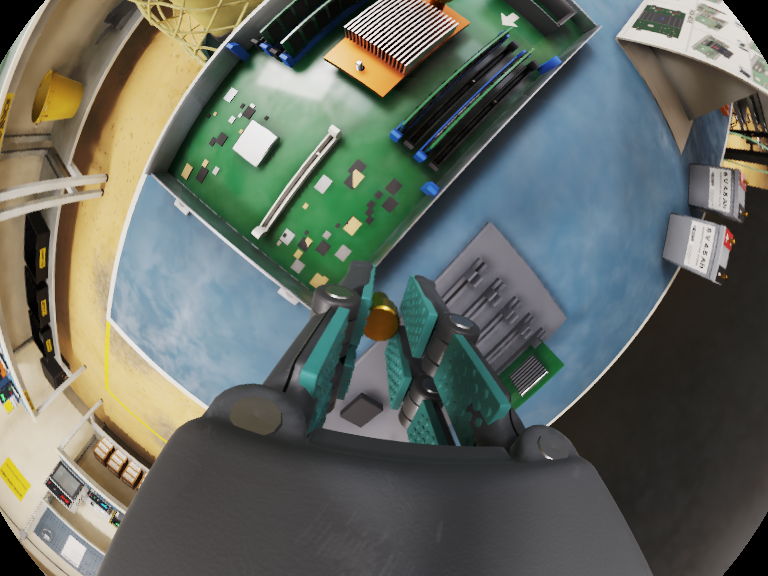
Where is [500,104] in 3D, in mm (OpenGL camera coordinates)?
(97, 153, -172)

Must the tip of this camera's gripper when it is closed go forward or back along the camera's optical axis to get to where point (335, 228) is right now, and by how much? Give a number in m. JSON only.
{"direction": "forward", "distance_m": 0.079}

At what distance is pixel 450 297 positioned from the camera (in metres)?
0.230

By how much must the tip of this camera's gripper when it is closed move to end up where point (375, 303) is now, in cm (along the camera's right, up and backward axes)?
(-0.3, 1.1, -0.7)

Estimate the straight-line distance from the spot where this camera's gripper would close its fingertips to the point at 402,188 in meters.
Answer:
0.120

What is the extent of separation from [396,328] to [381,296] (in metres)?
0.027

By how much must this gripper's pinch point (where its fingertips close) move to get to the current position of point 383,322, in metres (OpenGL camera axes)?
(0.001, 0.002, -0.006)

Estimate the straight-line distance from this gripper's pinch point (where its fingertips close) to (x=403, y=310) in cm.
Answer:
1.5

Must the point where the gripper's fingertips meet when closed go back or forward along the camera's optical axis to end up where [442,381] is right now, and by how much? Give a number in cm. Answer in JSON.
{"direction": "back", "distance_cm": 4.4}

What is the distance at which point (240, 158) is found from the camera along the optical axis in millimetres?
182

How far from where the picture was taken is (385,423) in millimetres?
286

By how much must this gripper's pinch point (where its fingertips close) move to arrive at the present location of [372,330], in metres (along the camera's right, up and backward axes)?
(-0.004, -0.002, -0.007)

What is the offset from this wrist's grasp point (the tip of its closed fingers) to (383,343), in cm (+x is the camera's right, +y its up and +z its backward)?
(0.1, -3.3, -11.9)

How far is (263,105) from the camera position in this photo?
0.167 metres

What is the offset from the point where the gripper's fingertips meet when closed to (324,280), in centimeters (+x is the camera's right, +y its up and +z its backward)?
(-4.8, 2.6, -9.2)

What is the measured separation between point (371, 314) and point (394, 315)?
0.038 feet

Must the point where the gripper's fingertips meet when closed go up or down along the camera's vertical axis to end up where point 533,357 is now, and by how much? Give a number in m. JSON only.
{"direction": "down", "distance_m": 0.050}

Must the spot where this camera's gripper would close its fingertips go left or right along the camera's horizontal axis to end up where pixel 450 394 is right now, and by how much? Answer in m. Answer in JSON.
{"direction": "right", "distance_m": 0.022}

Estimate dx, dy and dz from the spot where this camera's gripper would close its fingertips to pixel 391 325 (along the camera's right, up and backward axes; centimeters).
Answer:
(0.5, 0.0, -0.7)

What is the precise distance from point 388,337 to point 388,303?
1.8cm
